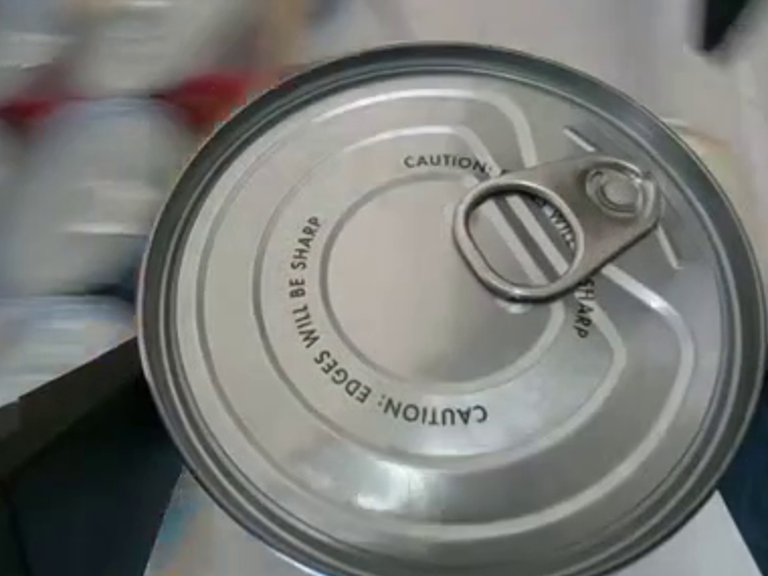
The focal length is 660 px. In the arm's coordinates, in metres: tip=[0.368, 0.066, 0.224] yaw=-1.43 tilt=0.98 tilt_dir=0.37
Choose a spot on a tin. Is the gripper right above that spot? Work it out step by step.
Tin: at (453, 314)
Where the gripper would land: (442, 347)
Offset right in the image ~ 0.008 m
Offset up in the image ~ -0.007 m, after correcting for the viewing angle (in raw pixels, the point is above the landing spot)
Image right, in the arm's axes = (cos(yaw), sin(yaw)) = (cos(-1.43), sin(-1.43)) = (0.140, -0.990)
Image up, in the arm's axes = (-sin(yaw), cos(yaw)) = (0.990, 0.140)
Move = offset right * image right + offset up * image up = 0.008 * (0.140, -0.990) + (-0.007) * (0.990, 0.140) = (-0.006, -0.009) m
Goal = tip + move = (0.368, 0.066) + (-0.006, -0.009) = (0.362, 0.057) m
Length of the move = sqrt((-0.006)**2 + (-0.009)**2) = 0.011 m
Lined up (within 0.02 m)? 0.011 < 0.02, so yes
